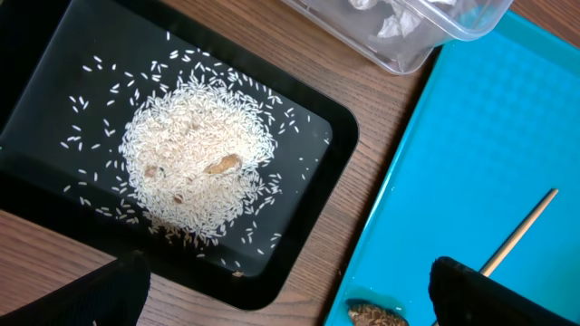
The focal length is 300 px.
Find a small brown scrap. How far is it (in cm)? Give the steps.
Position in the image: (230, 161)
Edges: (206, 172), (238, 157)
Size in the image = √((238 - 206)² + (172 - 157)²) = 35 px
Physical size ≈ 3.0 cm
Distance from the camera = focal length · physical size / size in the image = 300 · 3.0 / 35 = 25.7 cm
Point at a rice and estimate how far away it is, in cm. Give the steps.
Position in the image: (200, 126)
Edges: (166, 228), (221, 86)
Size in the image = √((221 - 166)² + (228 - 86)²) = 152 px
Physical size ≈ 13.4 cm
Distance from the camera = focal length · physical size / size in the image = 300 · 13.4 / 152 = 26.4 cm
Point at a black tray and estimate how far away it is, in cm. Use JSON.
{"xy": [130, 32], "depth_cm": 24.3}
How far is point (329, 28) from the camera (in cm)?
25.8
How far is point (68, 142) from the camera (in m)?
0.243
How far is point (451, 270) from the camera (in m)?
0.084
